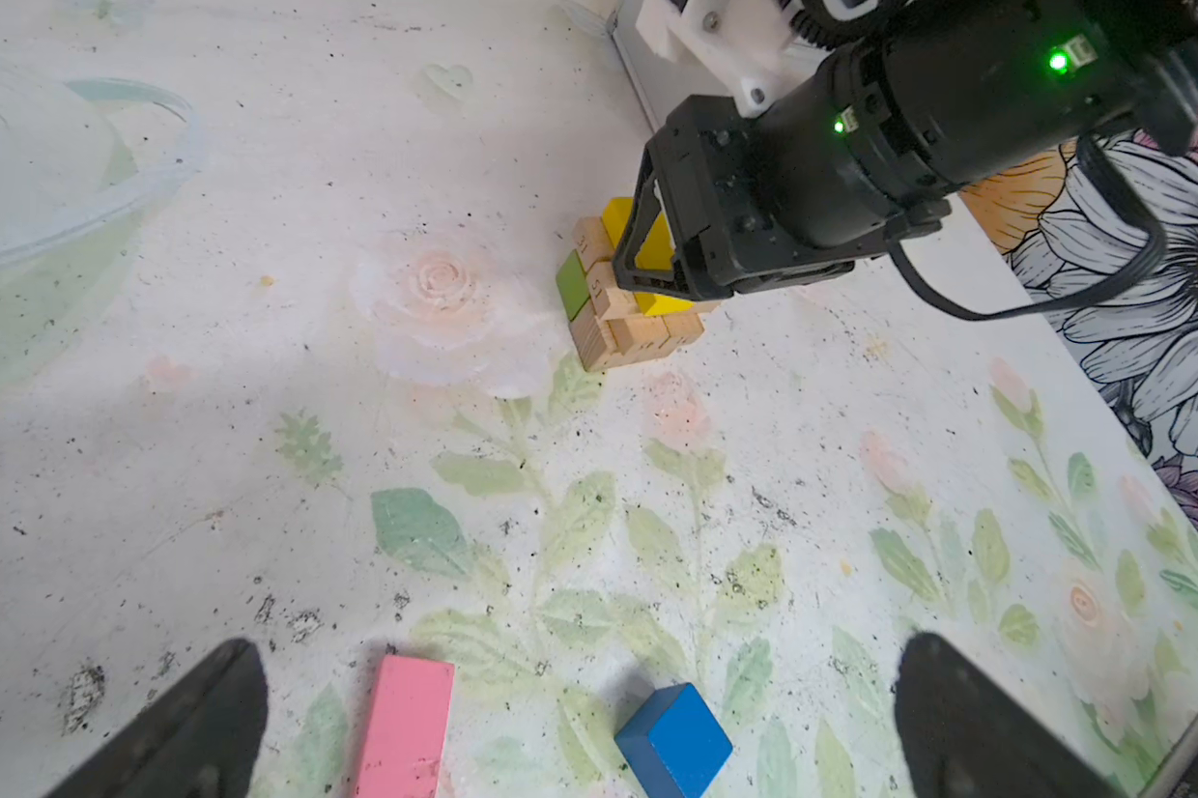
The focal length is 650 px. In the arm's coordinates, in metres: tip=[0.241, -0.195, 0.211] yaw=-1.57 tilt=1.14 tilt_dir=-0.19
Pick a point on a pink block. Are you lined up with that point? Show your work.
Pink block: pixel (406, 736)
Spot straight below the gripper: (375, 768)
Gap right in the picture ≈ 0.009 m
Gap up in the picture ≈ 0.009 m
Picture right, in the arm's axes = (cos(yaw), sin(yaw)) = (cos(-1.57), sin(-1.57)) = (0.001, -1.000)
Picture up, in the arm's axes = (-sin(yaw), cos(yaw)) = (1.000, 0.001)
Move = gap right × picture right + gap up × picture up = 0.009 × (0.001, -1.000) + 0.009 × (1.000, 0.001) = (0.009, -0.009) m
New position = tip + move = (0.241, -0.195) + (0.009, -0.009) = (0.250, -0.204) m
Distance to move = √(0.009² + (-0.009)²) = 0.013 m
Lined up (within 0.02 m)? 0.013 < 0.02, so yes
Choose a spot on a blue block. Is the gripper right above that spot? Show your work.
Blue block: pixel (676, 749)
Spot straight below the gripper: (375, 768)
Gap right in the picture ≈ 0.114 m
Gap up in the picture ≈ 0.007 m
Picture right, in the arm's axes = (cos(yaw), sin(yaw)) = (cos(-1.57), sin(-1.57)) = (0.001, -1.000)
Picture up, in the arm's axes = (-sin(yaw), cos(yaw)) = (1.000, 0.001)
Move = gap right × picture right + gap up × picture up = 0.114 × (0.001, -1.000) + 0.007 × (1.000, 0.001) = (0.007, -0.114) m
New position = tip + move = (0.241, -0.195) + (0.007, -0.114) = (0.248, -0.309) m
Distance to move = √(0.007² + (-0.114)²) = 0.114 m
Lined up (within 0.02 m)? 0.114 ≥ 0.02, so no
